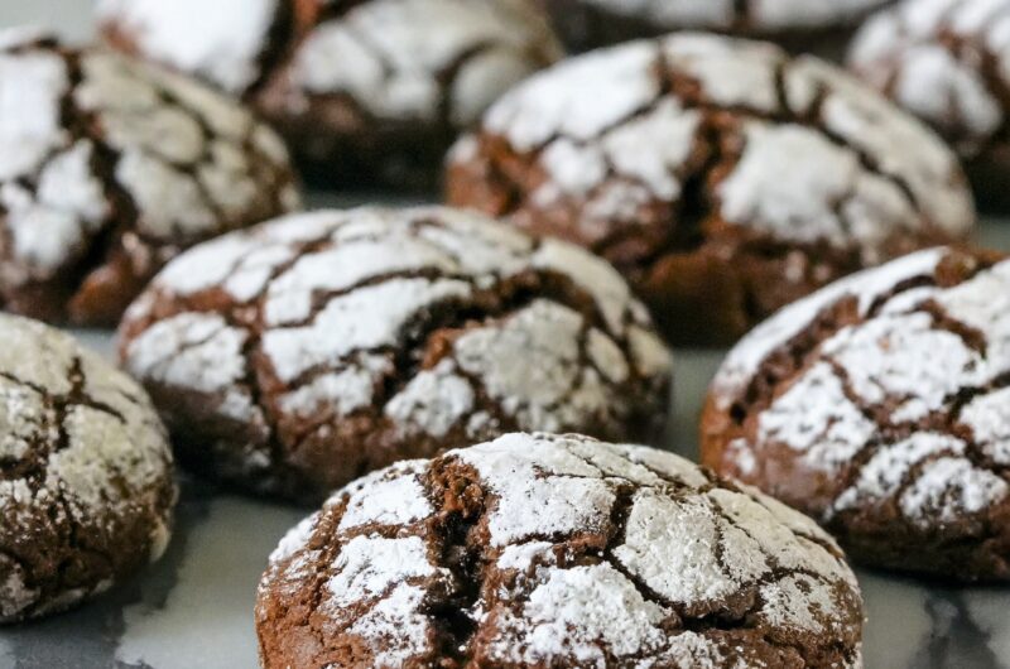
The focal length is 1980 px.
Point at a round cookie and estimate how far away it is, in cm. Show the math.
Position in the image: (554, 566)
Edges: (272, 566), (852, 576)
Apparent size = √((852 - 272)² + (576 - 566)²) = 580 px
Real size ≈ 5.2 cm
Distance from the camera = focal length · real size / apparent size = 1980 · 5.2 / 580 = 17.8 cm
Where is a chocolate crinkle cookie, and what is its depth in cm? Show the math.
Position in the image: (386, 345)
Edges: (121, 352), (655, 333)
Apparent size = √((655 - 121)² + (352 - 333)²) = 534 px
Real size ≈ 5.9 cm
Distance from the camera = focal length · real size / apparent size = 1980 · 5.9 / 534 = 21.9 cm
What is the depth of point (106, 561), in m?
0.20
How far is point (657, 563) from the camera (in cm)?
17.5
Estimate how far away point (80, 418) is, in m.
0.20
